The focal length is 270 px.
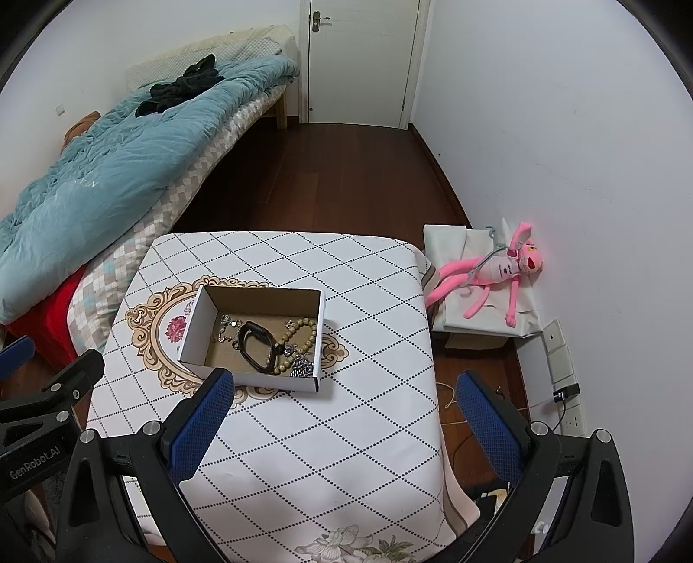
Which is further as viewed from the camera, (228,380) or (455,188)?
(455,188)

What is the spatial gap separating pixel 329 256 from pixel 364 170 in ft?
4.09

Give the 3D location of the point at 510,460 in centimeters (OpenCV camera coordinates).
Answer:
(5.2, 5.2, 6.0)

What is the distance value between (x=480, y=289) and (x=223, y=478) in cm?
84.9

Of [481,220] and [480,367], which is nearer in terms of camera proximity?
[480,367]

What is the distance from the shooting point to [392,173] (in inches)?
59.90

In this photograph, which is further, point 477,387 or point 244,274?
point 244,274

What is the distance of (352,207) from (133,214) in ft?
3.32

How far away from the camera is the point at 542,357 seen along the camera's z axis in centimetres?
64.0

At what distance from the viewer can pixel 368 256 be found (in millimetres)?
492

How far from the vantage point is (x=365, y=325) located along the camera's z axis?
1.343 feet

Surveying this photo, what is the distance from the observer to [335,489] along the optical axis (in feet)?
0.89

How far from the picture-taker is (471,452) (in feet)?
2.20

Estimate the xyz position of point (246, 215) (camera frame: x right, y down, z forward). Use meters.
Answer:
(-0.484, -0.389, 1.216)

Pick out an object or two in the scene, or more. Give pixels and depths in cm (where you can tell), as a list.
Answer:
- teal duvet [87,165]
- black wristband [256,347]: 37.4 cm
- wooden bead bracelet [303,336]
- patterned tablecloth [347,433]: 31.6 cm
- pink plush toy [490,273]: 75.7 cm
- small open cardboard box [193,334]: 32.1 cm

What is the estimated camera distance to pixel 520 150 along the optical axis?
2.260 feet

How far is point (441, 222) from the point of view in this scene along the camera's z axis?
1.28 metres

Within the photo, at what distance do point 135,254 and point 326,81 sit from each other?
6.558 ft
